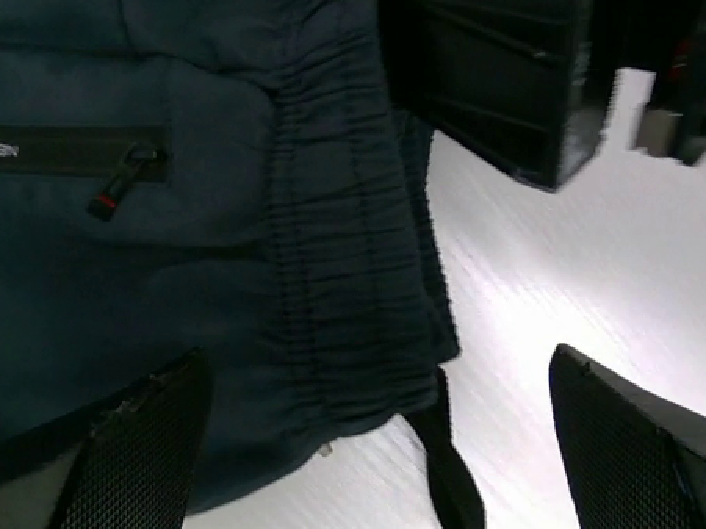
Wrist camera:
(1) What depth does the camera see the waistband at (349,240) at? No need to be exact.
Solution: About 0.17 meters
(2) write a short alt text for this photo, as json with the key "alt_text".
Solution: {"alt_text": "a dark blue garment with a zipper and a gathered waistband lying on a pale surface, with black gripper parts at the edges"}
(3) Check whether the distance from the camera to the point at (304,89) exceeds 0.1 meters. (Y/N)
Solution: Y
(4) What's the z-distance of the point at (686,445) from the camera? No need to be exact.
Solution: About 0.08 meters
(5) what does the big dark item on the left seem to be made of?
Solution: it looks like it's made of woven fabric.
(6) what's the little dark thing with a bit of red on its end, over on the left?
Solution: it's a zipper pull.
